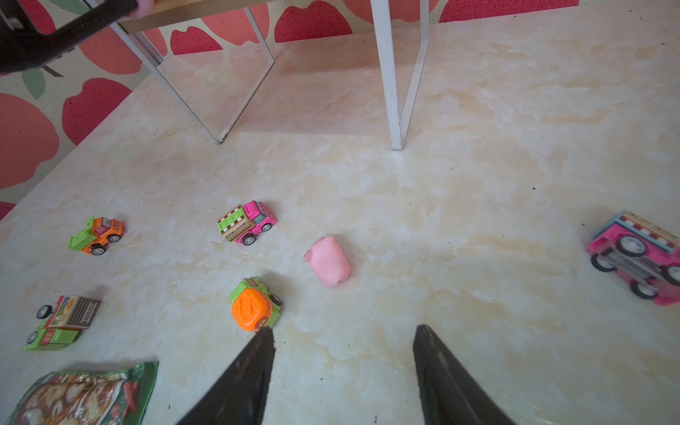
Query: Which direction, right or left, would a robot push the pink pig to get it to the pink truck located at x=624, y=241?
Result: Right
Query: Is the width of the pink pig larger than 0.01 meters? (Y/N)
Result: Y
